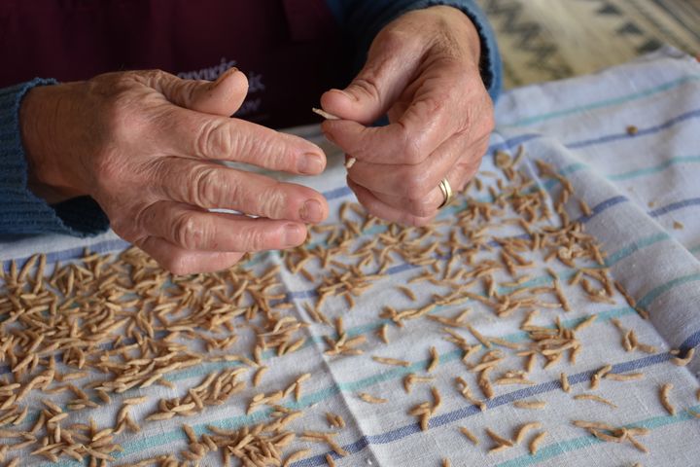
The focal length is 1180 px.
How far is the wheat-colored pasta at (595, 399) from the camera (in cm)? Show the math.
Edges: (574, 395), (617, 405)
Real size ≈ 2.1 cm
Apparent size = √((617 − 574)² + (405 − 395)²) = 44 px
Depth = focal length × real size ÷ apparent size = 1180 × 2.1 ÷ 44 = 56.3 cm
